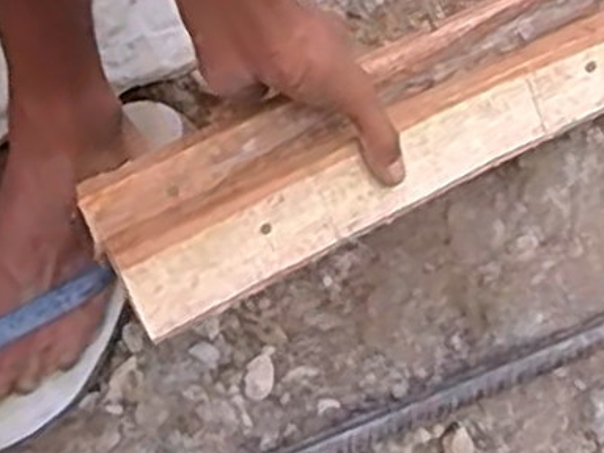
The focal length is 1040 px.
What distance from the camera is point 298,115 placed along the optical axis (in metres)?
0.592

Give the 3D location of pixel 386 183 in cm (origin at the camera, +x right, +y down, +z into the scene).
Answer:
(4.8, -2.5, 58.5)

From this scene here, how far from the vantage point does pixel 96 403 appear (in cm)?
70.8

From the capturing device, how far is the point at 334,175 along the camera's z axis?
58.1 cm

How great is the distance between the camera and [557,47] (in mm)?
613

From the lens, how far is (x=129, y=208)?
586mm

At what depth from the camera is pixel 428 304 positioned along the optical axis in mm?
676

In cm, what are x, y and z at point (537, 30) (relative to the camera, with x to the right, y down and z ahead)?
(14.7, -12.2, 63.4)

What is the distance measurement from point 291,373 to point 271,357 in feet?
0.057

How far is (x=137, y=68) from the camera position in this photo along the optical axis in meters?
0.742

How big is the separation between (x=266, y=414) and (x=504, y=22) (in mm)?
289

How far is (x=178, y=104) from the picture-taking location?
2.510ft

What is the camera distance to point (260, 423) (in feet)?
2.213

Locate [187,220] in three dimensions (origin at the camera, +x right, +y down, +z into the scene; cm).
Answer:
(-6.1, -0.3, 56.5)

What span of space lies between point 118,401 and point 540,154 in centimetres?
32.1

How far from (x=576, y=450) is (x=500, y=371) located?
2.66 inches
